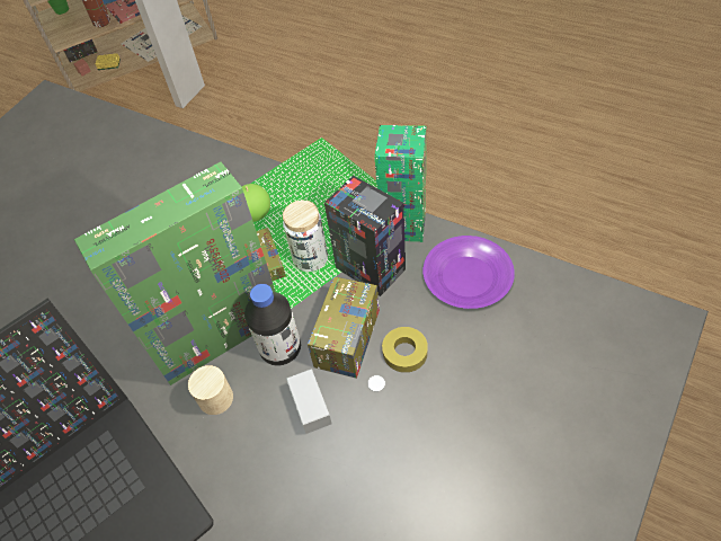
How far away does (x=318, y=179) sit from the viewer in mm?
1217

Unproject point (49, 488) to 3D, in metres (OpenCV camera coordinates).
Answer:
(-0.434, 0.304, 0.899)

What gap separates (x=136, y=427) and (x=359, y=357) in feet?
1.113

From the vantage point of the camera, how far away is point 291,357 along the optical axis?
995 mm

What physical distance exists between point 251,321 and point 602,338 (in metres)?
0.509

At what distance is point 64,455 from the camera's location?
0.926 metres

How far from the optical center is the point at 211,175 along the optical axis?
819mm

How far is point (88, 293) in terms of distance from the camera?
1106mm

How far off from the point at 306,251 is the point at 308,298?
0.077 m

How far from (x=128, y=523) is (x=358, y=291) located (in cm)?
44.7

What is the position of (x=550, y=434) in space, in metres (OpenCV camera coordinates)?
(0.255, 0.221, 0.911)

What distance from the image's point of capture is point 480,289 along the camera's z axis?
41.31 inches

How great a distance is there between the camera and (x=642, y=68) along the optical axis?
2466 millimetres

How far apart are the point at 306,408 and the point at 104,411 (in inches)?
12.01

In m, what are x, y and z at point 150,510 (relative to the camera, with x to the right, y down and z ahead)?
(-0.282, 0.321, 0.874)

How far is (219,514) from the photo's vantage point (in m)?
0.877

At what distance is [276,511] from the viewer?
875 mm
